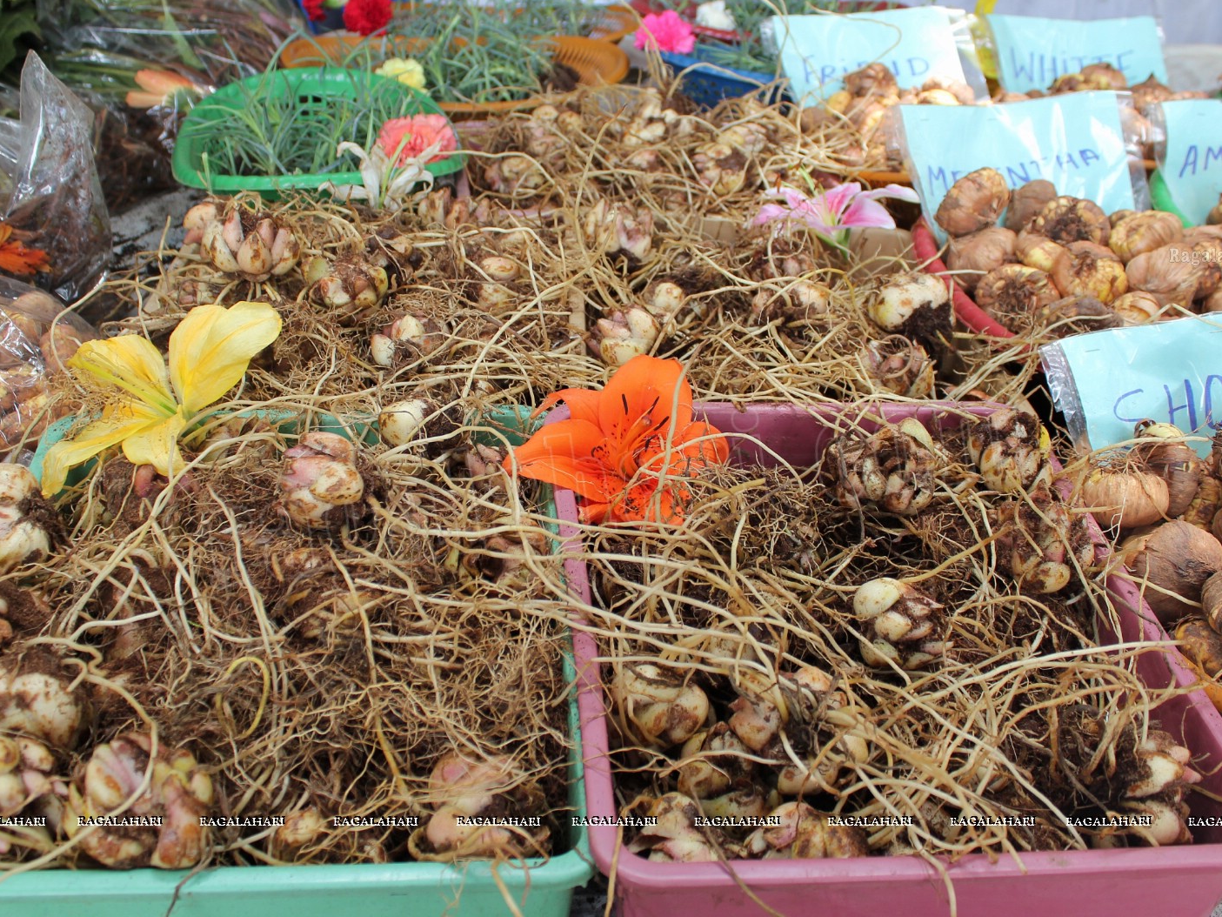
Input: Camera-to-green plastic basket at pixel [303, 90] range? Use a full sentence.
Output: Relative to the camera, the green plastic basket at pixel [303, 90] sits at a depth of 101.8 centimeters.
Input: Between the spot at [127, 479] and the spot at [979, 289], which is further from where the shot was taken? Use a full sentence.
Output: Ranking the spot at [979, 289] and the spot at [127, 479] by depth, the farther comes out as the spot at [979, 289].
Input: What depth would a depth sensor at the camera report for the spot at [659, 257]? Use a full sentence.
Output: The distance from the camera to the spot at [659, 257] is 82.2 centimeters.
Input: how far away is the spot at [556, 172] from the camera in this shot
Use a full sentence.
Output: The image puts the spot at [556, 172] at a depth of 93.8 centimeters.
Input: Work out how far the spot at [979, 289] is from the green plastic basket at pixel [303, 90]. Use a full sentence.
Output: The distance from the spot at [979, 289] to the green plastic basket at pixel [303, 90] is 59.6 centimeters.
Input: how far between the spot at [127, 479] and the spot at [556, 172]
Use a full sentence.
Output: The direct distance between the spot at [127, 479] and the spot at [556, 172] works out to 42.7 centimeters.
